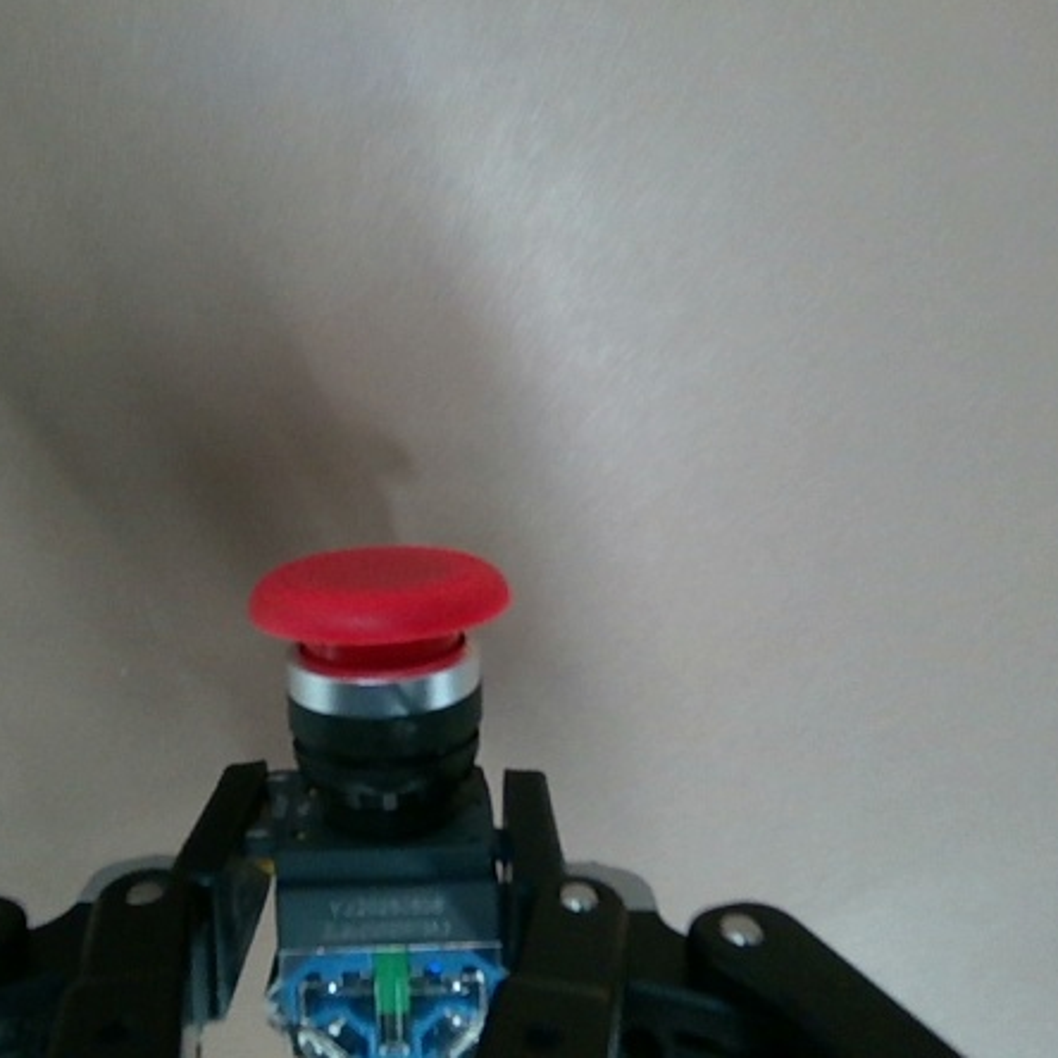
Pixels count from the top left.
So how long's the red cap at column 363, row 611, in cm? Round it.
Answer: 4 centimeters
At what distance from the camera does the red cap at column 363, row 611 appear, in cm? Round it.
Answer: 13 centimeters
